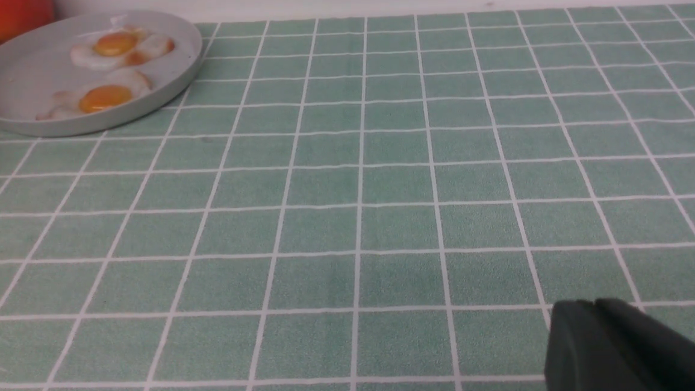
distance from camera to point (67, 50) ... 20.3 inches.
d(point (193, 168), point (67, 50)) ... 9.1 inches.
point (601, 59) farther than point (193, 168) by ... 2.7 inches.
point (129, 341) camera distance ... 11.0 inches.
